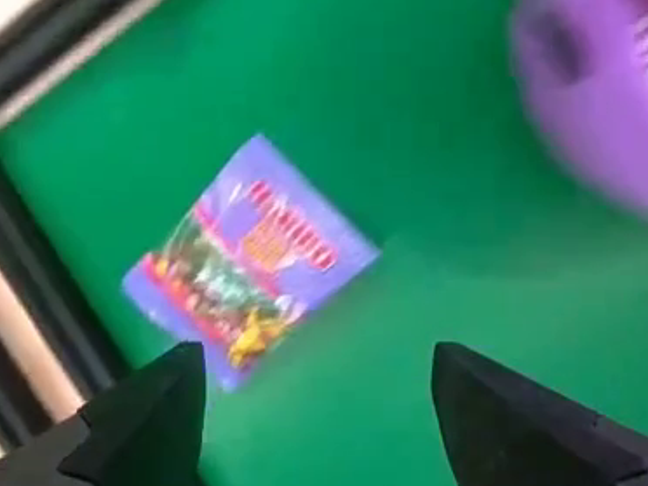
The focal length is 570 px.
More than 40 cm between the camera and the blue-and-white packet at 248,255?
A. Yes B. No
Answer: B. No
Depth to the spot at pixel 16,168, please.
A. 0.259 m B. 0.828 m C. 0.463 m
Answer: A. 0.259 m
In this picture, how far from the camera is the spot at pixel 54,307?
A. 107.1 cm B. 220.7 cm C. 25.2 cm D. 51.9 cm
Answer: C. 25.2 cm
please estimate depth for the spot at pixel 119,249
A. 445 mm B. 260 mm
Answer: B. 260 mm
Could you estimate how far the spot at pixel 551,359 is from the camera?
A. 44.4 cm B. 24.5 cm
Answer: B. 24.5 cm
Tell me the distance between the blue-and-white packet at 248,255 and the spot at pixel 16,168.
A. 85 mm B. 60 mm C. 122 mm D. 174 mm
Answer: C. 122 mm
